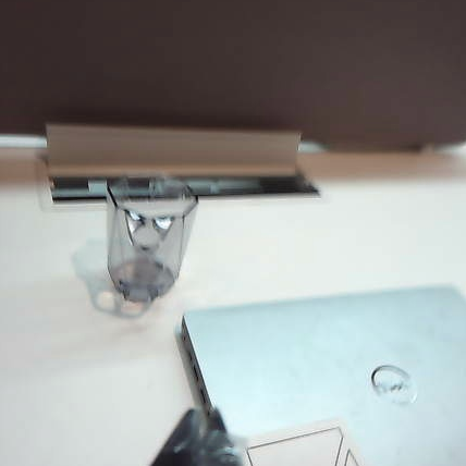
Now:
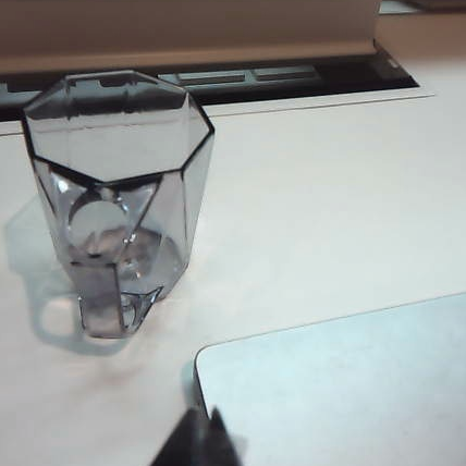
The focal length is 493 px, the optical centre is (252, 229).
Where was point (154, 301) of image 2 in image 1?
[159, 293]
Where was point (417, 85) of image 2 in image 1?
[320, 194]
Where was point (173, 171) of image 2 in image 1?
[179, 217]
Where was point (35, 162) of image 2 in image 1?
[117, 208]
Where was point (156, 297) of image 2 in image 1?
[160, 291]
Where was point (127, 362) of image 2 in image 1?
[145, 322]
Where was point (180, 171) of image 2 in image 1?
[182, 217]
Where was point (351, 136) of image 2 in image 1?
[276, 221]
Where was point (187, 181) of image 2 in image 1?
[185, 224]
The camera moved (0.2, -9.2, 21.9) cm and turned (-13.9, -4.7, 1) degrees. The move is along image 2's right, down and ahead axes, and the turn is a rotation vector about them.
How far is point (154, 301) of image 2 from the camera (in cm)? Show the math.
In image 1: (159, 293)
Lens distortion: small
With the camera's turn undone = (159, 293) rotated by (13.9, 4.7, -1) degrees = (201, 174)
Parallax in y = 174 − 301 = -127 px
Pixels from centre = 174 − 229 = -55 px
Depth = (focal length × move down − pixels from centre × move ahead) / parallax = (493 × (-9.2) − (-55) × 21.9) / (-127) = (-4535.6 − (-1204.5)) / (-127) = -3331.1 / (-127) = 26.2 cm
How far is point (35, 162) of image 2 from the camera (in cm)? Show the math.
In image 1: (117, 208)
Lens distortion: small
With the camera's turn undone = (117, 208) rotated by (13.9, 4.7, -1) degrees = (154, 88)
Parallax in x = 154 − 35 = 119 px
Pixels from centre = 154 − 252 = -98 px
Depth = (focal length × move right − pixels from centre × move ahead) / parallax = (493 × 0.2 − (-98) × 21.9) / 119 = (98.6 − (-2146.2)) / 119 = 2244.8 / 119 = 18.9 cm
